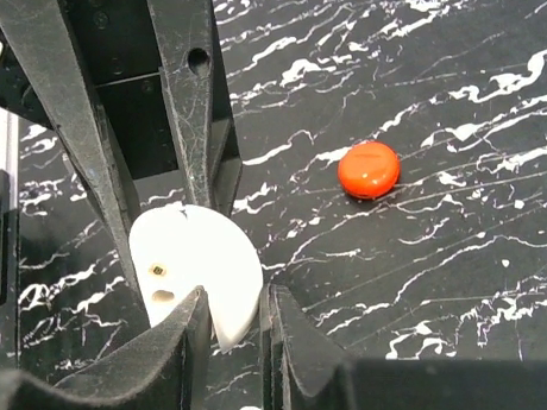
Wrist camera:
Q1. Guess how far the spot at pixel (253, 310) is from the lens. Roughly is fine. Tell me briefly.
A1. Approximately 0.14 m.

Q2. Are the camera and the spot at pixel (150, 253) less than 0.064 m apart?
A2. No.

Q3. The spot at pixel (299, 207) and the spot at pixel (400, 298): which one is nearer to the camera? Answer in a sentence.
A3. The spot at pixel (400, 298) is the nearer one.

Q4. closer to camera: the spot at pixel (7, 273) or the spot at pixel (231, 163)? Tell me briefly.
A4. The spot at pixel (231, 163), I think.

Q5. How far is the spot at pixel (73, 57) from me, looking through this camera? Roughly is fine. Tell me briefly.
A5. 0.16 m or so.

